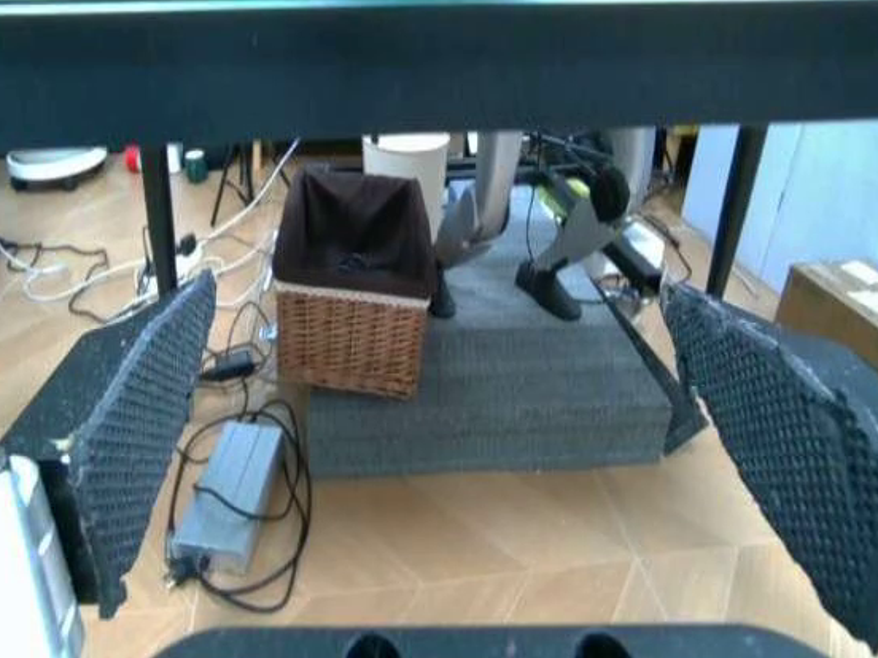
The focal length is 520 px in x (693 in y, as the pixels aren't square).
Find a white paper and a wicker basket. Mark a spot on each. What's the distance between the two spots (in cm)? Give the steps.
White paper: pixel (861, 270), depth ≈ 131.7 cm
Wicker basket: pixel (342, 340), depth ≈ 105.0 cm
Offset in the image plane ≈ 131.8 cm
Depth offset = 131.7 - 105.0 = 26.7 cm
Total distance = √(offset in the image plane² + depth offset²) = √(131.8² + 26.7²) = 134.5 cm
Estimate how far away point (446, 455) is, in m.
1.091
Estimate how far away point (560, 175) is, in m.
2.055
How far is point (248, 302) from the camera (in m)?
1.585
